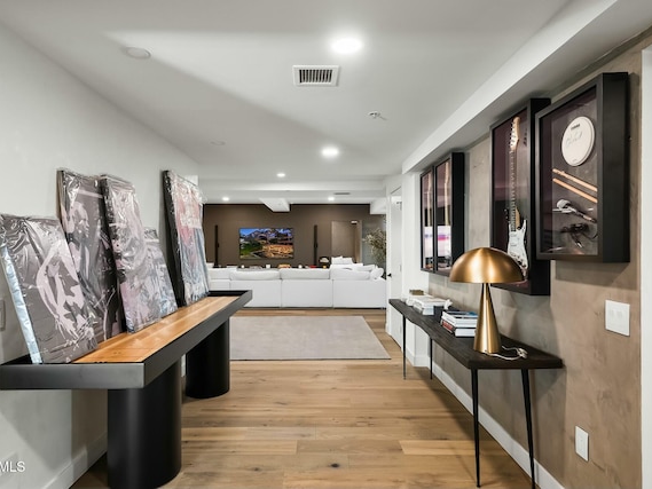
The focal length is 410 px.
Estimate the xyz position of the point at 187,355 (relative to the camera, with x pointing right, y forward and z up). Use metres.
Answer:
(-1.25, 3.67, -1.00)

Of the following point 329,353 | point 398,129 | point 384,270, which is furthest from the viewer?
point 384,270

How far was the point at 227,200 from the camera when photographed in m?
10.5

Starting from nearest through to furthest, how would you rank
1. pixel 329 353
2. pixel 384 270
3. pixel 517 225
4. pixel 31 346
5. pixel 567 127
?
1. pixel 31 346
2. pixel 567 127
3. pixel 517 225
4. pixel 329 353
5. pixel 384 270

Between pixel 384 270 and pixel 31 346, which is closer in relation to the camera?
pixel 31 346

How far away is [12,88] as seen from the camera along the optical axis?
5.91 feet

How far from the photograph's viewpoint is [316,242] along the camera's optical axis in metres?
11.6

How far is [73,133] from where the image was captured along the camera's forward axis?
2283 millimetres

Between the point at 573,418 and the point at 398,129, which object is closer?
the point at 573,418

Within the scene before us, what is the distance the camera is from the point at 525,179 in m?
2.35

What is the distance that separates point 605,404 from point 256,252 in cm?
1019

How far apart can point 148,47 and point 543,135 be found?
6.67 feet

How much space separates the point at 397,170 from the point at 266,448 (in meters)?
3.81

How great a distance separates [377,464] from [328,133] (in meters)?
2.56

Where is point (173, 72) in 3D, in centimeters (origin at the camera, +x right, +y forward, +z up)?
(-86, 228, 96)

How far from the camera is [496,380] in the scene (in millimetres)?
2883

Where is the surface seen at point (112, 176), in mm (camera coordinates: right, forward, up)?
(-1333, 2525, 422)

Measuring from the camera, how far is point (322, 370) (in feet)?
14.1

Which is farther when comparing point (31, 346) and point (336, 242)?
point (336, 242)

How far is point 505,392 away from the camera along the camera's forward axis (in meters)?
2.74

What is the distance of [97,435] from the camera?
253cm

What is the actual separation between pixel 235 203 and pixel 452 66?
31.3 feet

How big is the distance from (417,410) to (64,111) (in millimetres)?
3169
